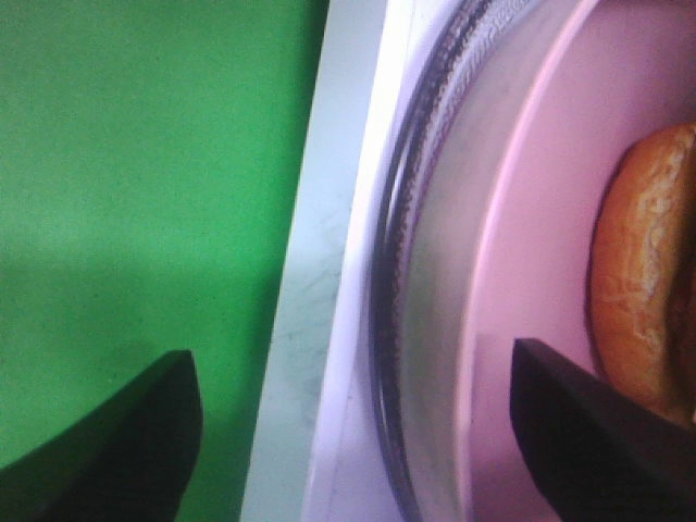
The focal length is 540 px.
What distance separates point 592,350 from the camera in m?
0.18

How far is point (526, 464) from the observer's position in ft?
0.36

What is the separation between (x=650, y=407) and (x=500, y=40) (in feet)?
0.39

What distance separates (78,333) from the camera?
0.14m

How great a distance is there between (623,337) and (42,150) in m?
0.17

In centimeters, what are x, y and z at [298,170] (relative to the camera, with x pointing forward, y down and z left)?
(16.9, -2.2, 1.6)

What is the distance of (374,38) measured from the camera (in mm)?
130

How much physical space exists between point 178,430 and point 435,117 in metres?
0.09

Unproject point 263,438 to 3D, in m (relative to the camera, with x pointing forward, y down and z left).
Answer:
(0.145, 0.053, 0.022)

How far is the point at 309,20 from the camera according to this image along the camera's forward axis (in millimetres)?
167

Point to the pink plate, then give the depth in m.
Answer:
(544,271), 0.165 m

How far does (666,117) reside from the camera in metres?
0.18

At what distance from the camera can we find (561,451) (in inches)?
3.91

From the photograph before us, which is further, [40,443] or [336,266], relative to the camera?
[336,266]

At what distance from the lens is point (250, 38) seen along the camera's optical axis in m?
0.16

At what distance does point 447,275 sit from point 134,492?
6.6cm

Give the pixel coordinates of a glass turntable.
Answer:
[386, 271]

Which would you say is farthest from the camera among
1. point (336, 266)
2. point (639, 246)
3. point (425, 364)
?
point (639, 246)
